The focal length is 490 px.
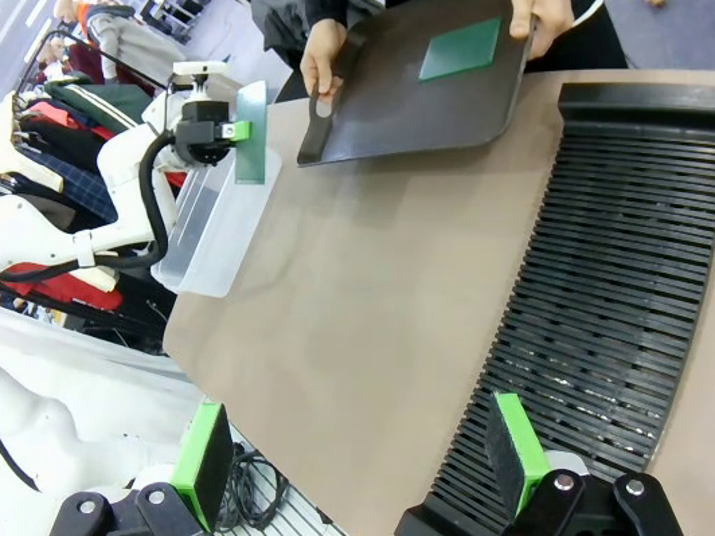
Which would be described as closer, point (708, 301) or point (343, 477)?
point (708, 301)

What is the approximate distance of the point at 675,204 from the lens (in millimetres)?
359

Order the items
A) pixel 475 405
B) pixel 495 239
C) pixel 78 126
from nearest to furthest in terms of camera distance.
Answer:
pixel 475 405 → pixel 495 239 → pixel 78 126

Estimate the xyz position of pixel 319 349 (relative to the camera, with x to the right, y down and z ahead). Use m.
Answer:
(-0.052, 0.112, 0.656)

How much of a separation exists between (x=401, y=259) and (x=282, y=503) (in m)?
0.51

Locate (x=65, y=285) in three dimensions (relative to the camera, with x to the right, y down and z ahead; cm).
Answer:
(-129.0, 7.5, 188.2)

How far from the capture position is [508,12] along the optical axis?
52.4 centimetres

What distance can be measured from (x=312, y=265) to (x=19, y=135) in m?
1.57

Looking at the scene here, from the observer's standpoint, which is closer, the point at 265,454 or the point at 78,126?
the point at 265,454

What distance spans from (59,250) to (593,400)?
703 mm

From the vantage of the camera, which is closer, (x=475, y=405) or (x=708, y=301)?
(x=708, y=301)

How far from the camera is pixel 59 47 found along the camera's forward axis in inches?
112.07

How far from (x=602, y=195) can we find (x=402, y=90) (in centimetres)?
33.1

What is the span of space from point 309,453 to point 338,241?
0.30 meters

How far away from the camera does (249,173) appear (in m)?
0.66

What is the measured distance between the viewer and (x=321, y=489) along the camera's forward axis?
1.843 ft

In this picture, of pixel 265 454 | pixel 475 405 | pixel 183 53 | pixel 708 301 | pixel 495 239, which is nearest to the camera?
pixel 708 301

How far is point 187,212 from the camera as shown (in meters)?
0.94

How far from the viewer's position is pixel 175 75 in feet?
2.07

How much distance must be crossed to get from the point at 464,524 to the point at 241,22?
5.28m

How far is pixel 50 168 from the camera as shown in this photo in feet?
5.19

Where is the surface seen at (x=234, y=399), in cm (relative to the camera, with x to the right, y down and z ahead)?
(-20.1, 21.5, 75.9)

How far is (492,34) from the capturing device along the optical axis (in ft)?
1.75
